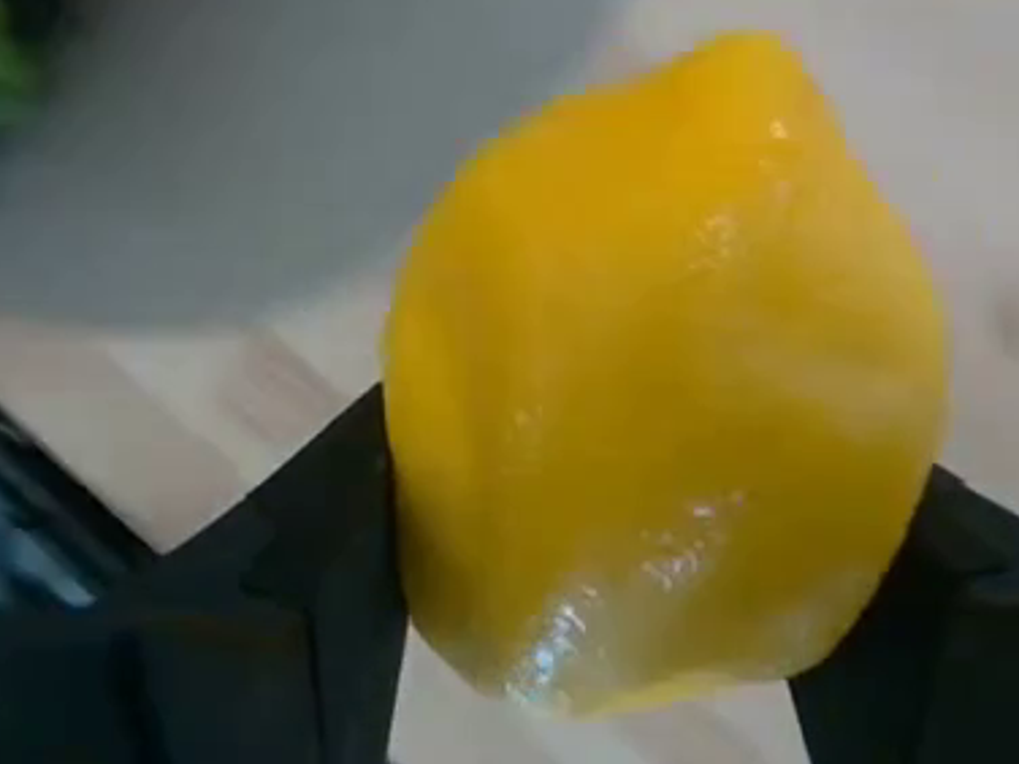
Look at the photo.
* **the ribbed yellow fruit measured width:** 2 in.
